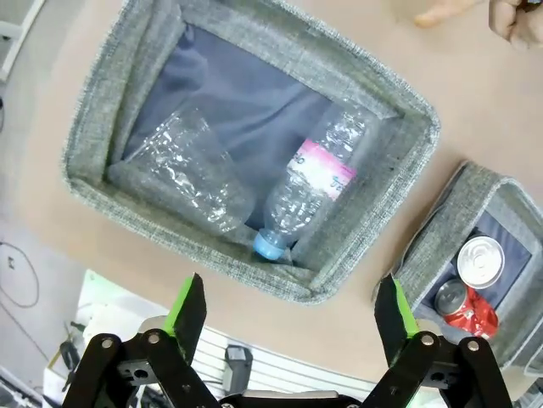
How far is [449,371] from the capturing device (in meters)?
0.083

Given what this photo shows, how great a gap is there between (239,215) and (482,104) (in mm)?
330

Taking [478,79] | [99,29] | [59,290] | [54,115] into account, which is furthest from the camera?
[59,290]

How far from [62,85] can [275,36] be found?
24.1 cm

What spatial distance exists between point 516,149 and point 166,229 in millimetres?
453

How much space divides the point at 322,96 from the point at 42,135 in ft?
1.057

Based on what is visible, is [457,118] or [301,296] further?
[457,118]

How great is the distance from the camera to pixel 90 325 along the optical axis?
43.2 cm

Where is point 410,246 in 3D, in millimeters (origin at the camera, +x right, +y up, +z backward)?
(160, -46, -340)

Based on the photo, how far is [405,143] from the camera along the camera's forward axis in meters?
0.274

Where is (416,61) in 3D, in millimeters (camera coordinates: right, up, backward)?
(158, 164, -294)

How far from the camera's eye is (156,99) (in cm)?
27.8

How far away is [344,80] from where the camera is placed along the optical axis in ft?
0.922

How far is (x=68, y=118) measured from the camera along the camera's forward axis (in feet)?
0.919

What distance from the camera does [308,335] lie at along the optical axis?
38.3 cm

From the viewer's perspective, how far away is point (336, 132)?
29.5cm

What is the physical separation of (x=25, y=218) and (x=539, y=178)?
73.8 cm

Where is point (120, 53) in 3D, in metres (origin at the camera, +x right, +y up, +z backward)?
(-0.129, 0.129, -0.212)

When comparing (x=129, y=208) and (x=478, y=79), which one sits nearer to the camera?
(x=129, y=208)

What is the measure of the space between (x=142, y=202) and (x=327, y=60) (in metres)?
0.231

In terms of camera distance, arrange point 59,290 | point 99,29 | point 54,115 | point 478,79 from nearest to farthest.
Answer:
1. point 99,29
2. point 54,115
3. point 478,79
4. point 59,290

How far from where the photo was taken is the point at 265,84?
0.285 metres

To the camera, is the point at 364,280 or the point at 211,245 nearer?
the point at 211,245
